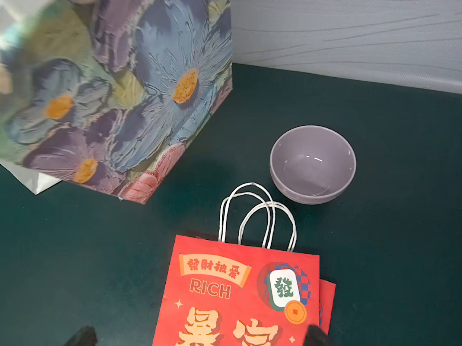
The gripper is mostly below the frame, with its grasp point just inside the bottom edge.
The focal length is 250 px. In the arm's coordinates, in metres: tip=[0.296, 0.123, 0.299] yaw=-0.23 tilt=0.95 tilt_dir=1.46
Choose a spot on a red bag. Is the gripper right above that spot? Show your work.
Red bag: pixel (236, 320)
Going straight down, the gripper lands at: (231, 340)
Offset right in the image ≈ 0.008 m
Offset up in the image ≈ 0.022 m
Image right, in the arm's axes = (cos(yaw), sin(yaw)) = (cos(-0.23), sin(-0.23)) = (0.974, -0.228)
Image up, in the arm's axes = (-sin(yaw), cos(yaw)) = (0.228, 0.974)
Move = offset right × image right + offset up × image up = 0.008 × (0.974, -0.228) + 0.022 × (0.228, 0.974) = (0.013, 0.020) m
Goal = tip + move = (0.296, 0.123) + (0.013, 0.020) = (0.309, 0.143) m
Length of the move = √(0.013² + 0.020²) = 0.024 m
Lined up (within 0.02 m)? 0.024 ≥ 0.02, so no
